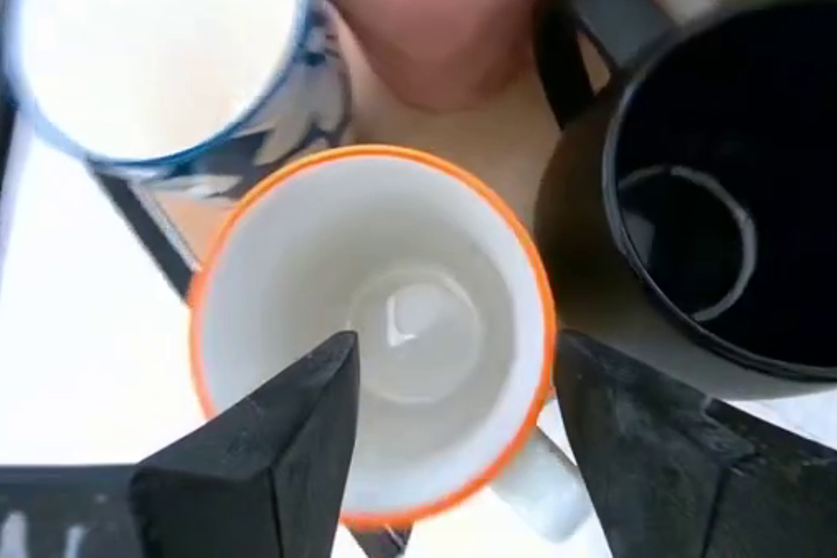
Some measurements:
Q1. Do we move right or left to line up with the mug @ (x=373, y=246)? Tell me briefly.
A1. Left, as far as I can tell.

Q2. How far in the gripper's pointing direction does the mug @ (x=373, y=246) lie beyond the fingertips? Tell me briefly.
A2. Around 5.1 centimetres to go.

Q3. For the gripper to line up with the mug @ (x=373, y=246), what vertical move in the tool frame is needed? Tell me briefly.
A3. A correction of 0.8 centimetres up.

